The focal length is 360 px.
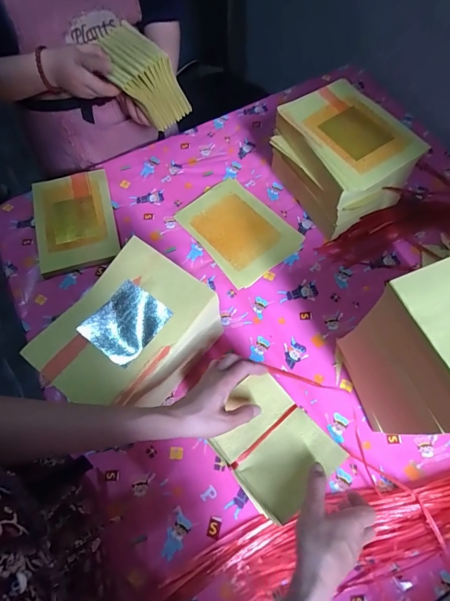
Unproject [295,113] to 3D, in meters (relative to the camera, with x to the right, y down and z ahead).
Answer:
(0.128, -0.339, 0.645)

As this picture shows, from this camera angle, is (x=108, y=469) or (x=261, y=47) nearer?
(x=108, y=469)

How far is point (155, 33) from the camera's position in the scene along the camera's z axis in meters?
0.75

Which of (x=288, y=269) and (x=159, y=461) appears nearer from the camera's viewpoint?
(x=159, y=461)

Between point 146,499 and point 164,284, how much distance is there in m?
0.34

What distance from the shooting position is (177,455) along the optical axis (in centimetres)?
57.8

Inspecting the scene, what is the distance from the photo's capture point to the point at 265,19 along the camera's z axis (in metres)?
1.29

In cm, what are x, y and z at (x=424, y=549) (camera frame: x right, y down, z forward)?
(28.8, 36.0, 51.3)

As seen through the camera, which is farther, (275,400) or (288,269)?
(288,269)

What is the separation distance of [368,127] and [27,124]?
1269mm

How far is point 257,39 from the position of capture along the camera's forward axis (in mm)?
1342

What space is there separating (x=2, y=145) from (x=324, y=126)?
1.37 meters

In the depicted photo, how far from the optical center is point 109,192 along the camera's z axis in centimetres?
77.5

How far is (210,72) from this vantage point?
1394 millimetres

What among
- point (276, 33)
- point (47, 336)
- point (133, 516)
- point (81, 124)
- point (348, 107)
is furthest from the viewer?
point (276, 33)

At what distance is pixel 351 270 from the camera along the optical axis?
2.295 feet

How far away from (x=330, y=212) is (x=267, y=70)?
109.2cm

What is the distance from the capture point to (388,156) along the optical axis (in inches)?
23.98

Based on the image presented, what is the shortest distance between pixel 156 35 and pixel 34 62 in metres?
0.28

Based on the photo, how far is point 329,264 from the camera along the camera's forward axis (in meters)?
0.71

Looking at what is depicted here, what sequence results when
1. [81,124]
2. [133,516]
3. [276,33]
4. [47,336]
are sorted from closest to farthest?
[47,336], [133,516], [81,124], [276,33]

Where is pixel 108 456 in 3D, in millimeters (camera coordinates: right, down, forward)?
(-189, 253, 577)

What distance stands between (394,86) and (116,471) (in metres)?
1.06
